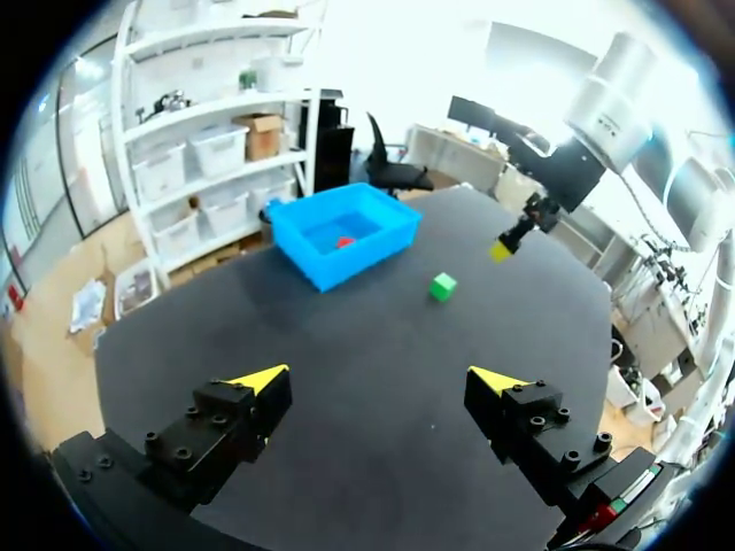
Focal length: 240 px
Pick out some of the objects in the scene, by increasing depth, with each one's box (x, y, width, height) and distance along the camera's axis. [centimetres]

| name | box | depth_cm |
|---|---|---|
| green cube | [430, 273, 27, 29] | 37.8 |
| blue plastic bin | [268, 184, 153, 108] | 46.3 |
| white metal shelf | [123, 90, 191, 53] | 83.8 |
| clear plastic storage box | [189, 125, 60, 53] | 88.9 |
| cardboard box | [233, 114, 50, 47] | 106.4 |
| cardboard box | [169, 266, 26, 21] | 114.7 |
| clear plastic storage box | [200, 186, 50, 49] | 117.9 |
| white metal shelf | [163, 217, 98, 56] | 119.0 |
| cardboard box | [191, 255, 27, 19] | 123.2 |
| white metal shelf | [140, 152, 167, 64] | 127.2 |
| black office chair | [366, 114, 68, 82] | 152.6 |
| black computer monitor | [448, 96, 47, 36] | 237.4 |
| white desk | [404, 124, 101, 69] | 285.9 |

